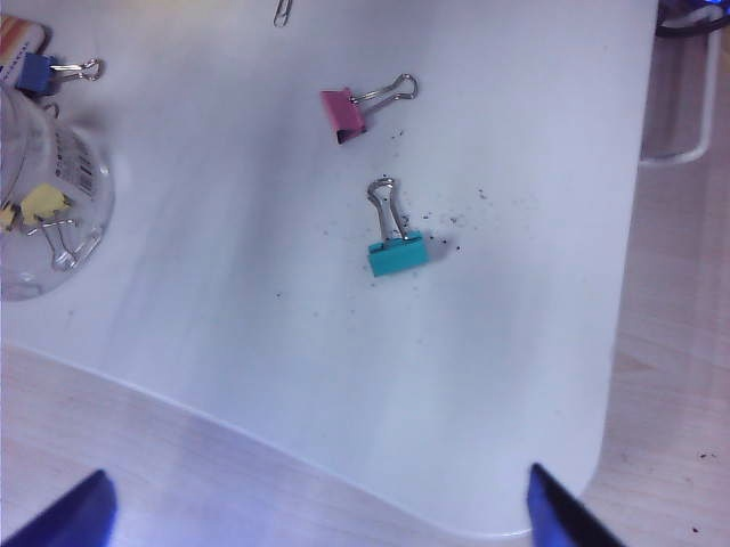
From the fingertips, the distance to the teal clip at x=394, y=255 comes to 5.6in.
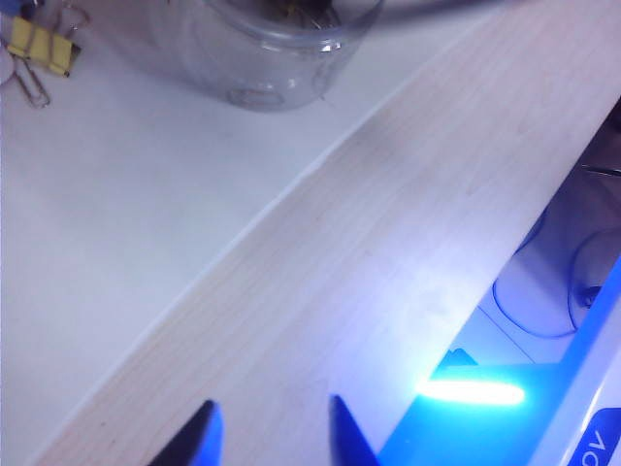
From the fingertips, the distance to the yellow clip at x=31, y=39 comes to 7.9in.
